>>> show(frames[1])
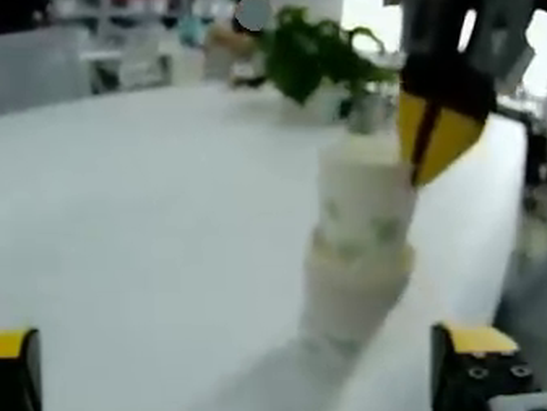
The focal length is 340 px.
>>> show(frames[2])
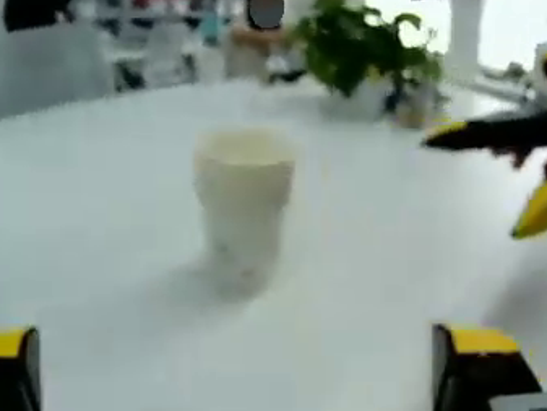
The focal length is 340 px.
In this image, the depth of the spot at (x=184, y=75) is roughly 110.2 inches.
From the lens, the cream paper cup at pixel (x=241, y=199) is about 8.8 inches away.
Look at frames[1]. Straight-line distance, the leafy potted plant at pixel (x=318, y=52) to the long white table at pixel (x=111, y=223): 24.1 inches.
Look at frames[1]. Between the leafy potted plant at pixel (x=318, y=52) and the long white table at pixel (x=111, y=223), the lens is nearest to the long white table.
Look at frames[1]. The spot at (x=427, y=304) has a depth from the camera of 12.9 inches.
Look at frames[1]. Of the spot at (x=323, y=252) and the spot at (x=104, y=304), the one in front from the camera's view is the spot at (x=323, y=252).
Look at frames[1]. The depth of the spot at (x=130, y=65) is 102.0 inches.
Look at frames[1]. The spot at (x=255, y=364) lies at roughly 9.9 inches from the camera.
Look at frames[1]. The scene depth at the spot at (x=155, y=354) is 9.6 inches.
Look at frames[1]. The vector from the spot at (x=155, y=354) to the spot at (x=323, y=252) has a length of 6.1 inches.
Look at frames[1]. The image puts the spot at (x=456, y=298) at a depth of 13.3 inches.
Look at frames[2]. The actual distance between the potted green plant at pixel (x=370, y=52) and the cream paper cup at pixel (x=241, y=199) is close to 25.0 inches.
